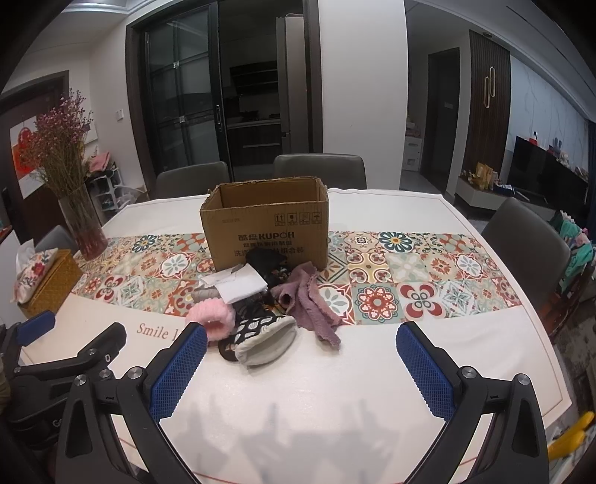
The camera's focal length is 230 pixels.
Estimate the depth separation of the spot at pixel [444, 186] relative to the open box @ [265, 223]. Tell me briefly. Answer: Roughly 224.6 cm.
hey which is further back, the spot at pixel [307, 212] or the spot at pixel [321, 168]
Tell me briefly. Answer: That would be the spot at pixel [321, 168].
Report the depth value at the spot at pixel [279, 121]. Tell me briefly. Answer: 296.4 cm, roughly.
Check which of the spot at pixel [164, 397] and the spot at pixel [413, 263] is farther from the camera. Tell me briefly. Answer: The spot at pixel [413, 263] is farther.
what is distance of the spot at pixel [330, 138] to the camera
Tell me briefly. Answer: That's 144.0 cm.
